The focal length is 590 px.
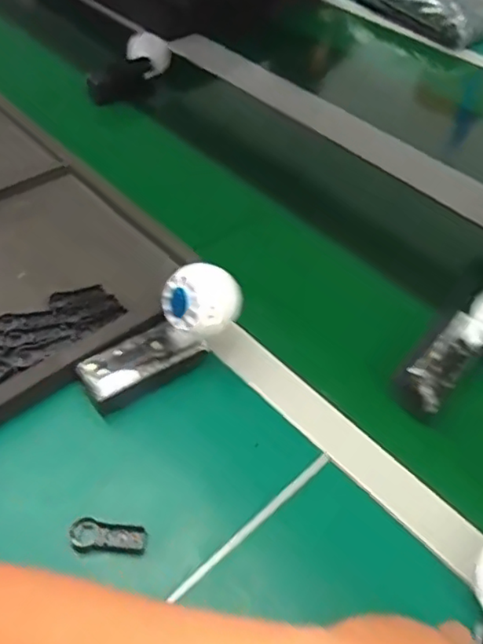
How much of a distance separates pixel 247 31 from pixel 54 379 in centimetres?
108.1

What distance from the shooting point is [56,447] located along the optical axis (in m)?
0.486

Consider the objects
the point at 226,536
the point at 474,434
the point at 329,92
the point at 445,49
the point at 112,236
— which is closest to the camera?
the point at 226,536

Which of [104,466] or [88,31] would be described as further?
[88,31]

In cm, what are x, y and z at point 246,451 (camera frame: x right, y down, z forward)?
(0.5, 10.6, 49.5)

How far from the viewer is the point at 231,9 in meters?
1.220

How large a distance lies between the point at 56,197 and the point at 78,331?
23.4 cm

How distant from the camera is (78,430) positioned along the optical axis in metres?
0.494

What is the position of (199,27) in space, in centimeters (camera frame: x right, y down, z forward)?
(-8.8, -61.8, 120.4)

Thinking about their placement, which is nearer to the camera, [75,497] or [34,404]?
[75,497]

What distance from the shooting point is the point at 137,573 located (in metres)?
0.432

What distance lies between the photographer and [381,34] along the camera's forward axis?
49.69 inches

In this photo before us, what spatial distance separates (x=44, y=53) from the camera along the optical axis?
1.186 m

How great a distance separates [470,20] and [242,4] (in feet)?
1.555

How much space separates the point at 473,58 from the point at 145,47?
68.1cm

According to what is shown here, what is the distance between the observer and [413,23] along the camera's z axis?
1.150 meters

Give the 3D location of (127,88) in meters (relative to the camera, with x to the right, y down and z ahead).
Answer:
(-0.181, -0.372, 0.920)

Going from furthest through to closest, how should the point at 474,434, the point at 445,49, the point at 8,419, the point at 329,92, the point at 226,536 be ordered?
the point at 329,92
the point at 445,49
the point at 474,434
the point at 8,419
the point at 226,536

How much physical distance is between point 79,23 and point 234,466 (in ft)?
3.402

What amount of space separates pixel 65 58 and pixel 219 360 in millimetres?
937

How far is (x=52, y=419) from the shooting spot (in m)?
0.501

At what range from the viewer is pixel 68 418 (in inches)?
19.69

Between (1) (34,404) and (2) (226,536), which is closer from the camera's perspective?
(2) (226,536)
